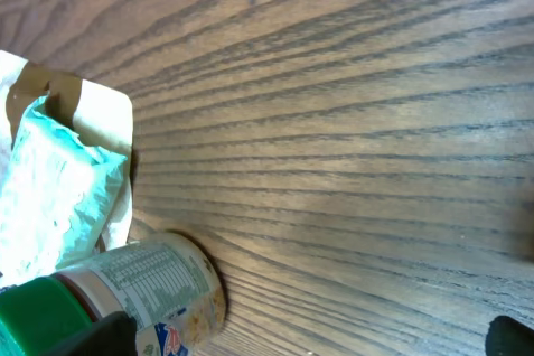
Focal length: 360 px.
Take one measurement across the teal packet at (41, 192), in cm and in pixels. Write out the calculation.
Actual span ≈ 6.3 cm
Edges: (5, 181), (108, 214)
Span in pixels = √((108 - 5)² + (214 - 181)²) = 108 px
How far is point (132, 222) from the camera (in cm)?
22.4
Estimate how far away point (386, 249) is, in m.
0.13
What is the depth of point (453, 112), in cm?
11.0
